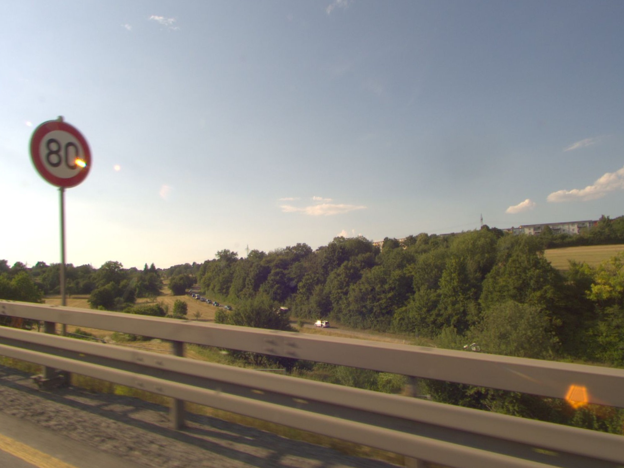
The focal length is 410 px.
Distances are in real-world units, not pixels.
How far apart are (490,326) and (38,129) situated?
38540 millimetres

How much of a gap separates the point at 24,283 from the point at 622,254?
333 feet

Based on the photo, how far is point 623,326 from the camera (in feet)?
229

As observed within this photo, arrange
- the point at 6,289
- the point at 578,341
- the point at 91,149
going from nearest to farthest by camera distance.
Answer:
the point at 91,149
the point at 6,289
the point at 578,341

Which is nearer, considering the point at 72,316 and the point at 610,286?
the point at 72,316

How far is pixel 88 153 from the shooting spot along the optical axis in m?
4.81

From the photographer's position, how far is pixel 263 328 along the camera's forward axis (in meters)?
51.6

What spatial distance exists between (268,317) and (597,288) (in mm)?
55864

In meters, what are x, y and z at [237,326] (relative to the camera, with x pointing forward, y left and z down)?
(53.81, 10.08, 11.85)

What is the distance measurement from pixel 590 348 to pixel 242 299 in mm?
56567

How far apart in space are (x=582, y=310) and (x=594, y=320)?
8.01ft

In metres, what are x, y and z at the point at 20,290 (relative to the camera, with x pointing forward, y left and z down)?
(62.81, 47.40, 8.76)

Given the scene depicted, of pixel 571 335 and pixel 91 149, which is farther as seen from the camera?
pixel 571 335

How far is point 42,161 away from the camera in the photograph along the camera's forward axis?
4317mm

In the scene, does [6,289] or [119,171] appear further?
[6,289]

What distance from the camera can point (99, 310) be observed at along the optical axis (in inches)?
159

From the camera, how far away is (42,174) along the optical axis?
4338 mm

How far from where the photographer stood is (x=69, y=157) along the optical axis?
15.2 feet

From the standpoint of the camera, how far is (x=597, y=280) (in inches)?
3009

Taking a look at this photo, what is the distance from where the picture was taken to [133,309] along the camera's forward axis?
7576 cm

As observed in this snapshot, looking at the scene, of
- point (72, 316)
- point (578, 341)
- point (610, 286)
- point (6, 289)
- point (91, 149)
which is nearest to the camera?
point (72, 316)

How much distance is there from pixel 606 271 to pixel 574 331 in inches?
580

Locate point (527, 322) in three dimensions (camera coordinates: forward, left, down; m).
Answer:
(34.63, -17.25, 6.90)
